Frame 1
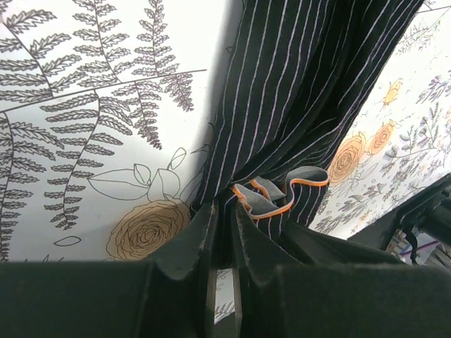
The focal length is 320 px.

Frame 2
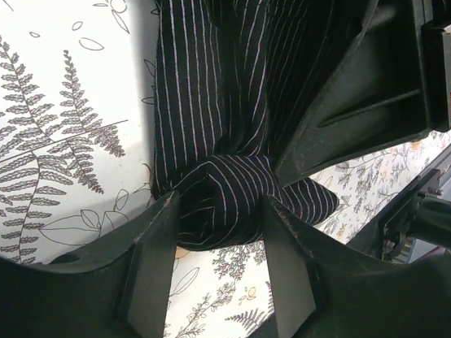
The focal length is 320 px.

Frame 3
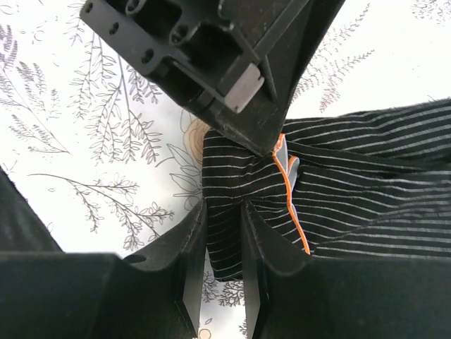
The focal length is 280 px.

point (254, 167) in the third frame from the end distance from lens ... 14.5 cm
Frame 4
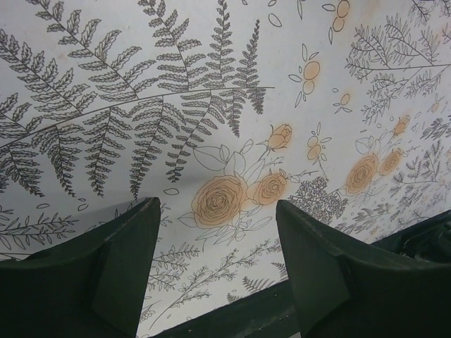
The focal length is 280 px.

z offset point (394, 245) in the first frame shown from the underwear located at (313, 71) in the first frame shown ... 26.3 cm
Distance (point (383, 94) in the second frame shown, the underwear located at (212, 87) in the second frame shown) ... 8.4 cm
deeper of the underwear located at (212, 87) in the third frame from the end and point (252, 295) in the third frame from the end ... point (252, 295) in the third frame from the end
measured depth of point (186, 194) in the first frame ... 14.5 cm
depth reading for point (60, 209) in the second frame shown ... 13.2 cm
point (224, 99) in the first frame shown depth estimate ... 12.7 cm
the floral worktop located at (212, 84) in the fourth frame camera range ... 13.9 cm
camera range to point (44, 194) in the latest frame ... 12.5 cm
